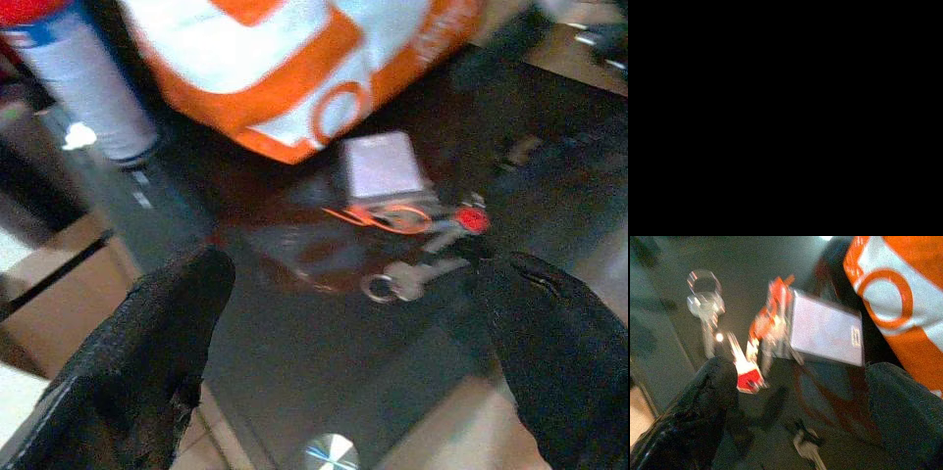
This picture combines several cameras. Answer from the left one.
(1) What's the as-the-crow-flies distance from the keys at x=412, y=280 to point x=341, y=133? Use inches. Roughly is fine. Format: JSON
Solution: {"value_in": 6}
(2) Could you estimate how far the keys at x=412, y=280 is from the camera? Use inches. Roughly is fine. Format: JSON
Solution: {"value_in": 11}
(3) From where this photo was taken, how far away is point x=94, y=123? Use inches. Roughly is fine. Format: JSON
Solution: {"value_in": 14}
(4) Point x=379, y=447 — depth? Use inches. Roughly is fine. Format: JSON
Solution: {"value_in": 9}
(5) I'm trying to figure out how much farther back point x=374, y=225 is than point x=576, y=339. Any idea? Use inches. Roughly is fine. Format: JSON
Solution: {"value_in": 9}
